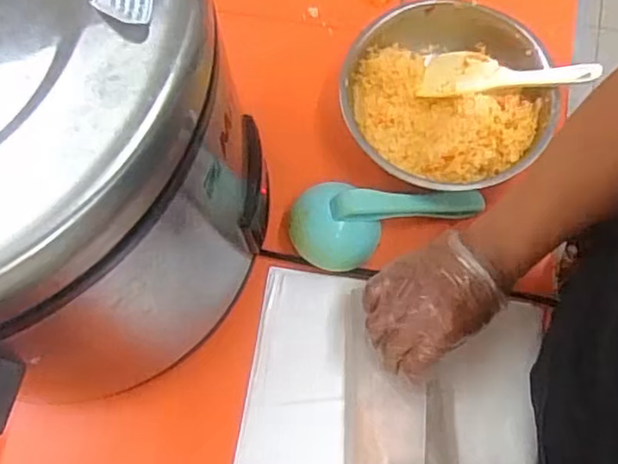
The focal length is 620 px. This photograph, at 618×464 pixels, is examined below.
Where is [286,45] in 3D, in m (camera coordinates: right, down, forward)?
(-0.027, -0.224, 0.754)

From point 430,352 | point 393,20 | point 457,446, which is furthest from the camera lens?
point 393,20

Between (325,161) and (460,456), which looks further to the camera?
(325,161)

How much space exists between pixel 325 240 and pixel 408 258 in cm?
10.1

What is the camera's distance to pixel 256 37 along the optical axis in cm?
74.8

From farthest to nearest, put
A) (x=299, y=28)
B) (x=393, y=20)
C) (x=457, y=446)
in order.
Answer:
(x=299, y=28) → (x=393, y=20) → (x=457, y=446)

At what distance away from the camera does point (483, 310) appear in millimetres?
535

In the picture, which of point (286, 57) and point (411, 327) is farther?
point (286, 57)

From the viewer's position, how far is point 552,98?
64.4 centimetres

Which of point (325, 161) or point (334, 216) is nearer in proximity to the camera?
point (334, 216)

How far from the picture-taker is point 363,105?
68.2 cm

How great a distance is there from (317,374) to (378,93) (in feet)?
1.018

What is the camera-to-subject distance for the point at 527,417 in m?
0.595

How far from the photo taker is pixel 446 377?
1.981ft

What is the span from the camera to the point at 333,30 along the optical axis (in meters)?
0.760

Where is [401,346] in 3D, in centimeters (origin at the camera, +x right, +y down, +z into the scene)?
(7.9, 9.8, 53.4)

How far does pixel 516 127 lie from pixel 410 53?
0.153 meters

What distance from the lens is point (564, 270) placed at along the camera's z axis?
59.4cm

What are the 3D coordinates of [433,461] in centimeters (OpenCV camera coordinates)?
(11.3, 20.9, 56.2)

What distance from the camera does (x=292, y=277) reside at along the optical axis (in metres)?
0.654

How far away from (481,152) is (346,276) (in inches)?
7.41

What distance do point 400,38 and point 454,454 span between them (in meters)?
0.448

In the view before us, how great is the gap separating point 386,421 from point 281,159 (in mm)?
333
